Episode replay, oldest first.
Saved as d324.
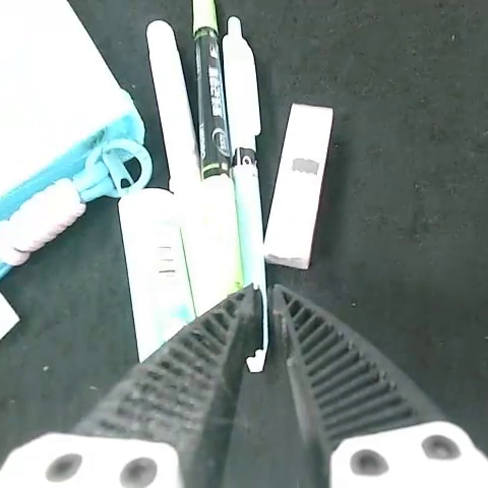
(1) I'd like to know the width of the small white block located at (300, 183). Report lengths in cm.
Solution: 1.6 centimetres
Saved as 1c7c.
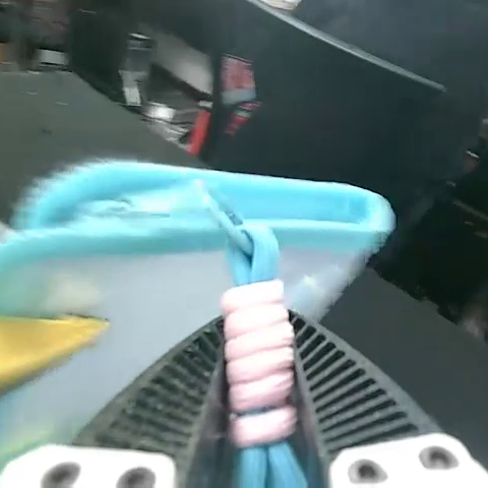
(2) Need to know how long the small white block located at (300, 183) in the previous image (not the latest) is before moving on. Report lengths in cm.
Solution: 6.3 centimetres
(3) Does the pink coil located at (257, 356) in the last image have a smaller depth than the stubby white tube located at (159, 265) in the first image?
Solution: Yes
